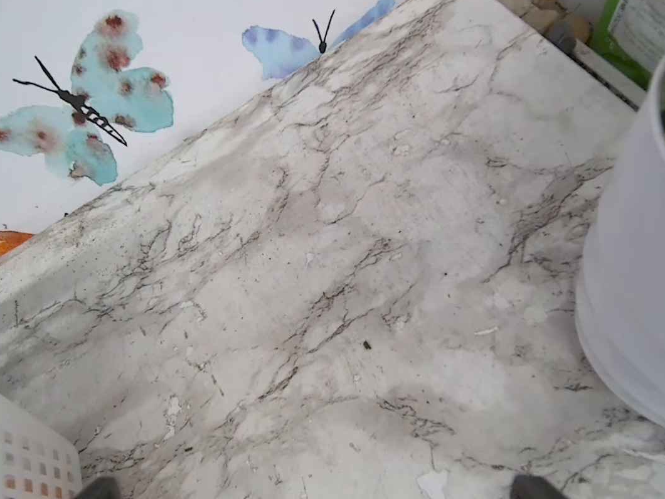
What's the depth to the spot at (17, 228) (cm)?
37.0 centimetres
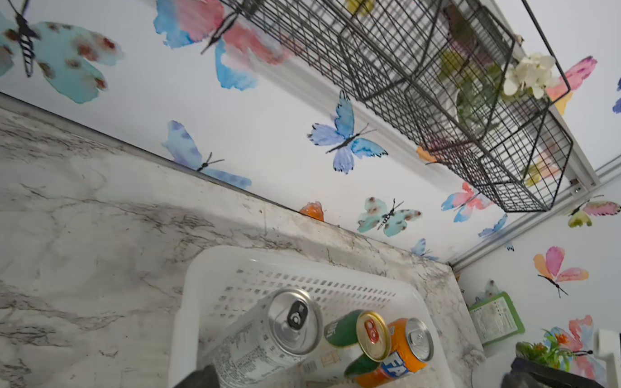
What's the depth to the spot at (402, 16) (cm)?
34.5 centimetres
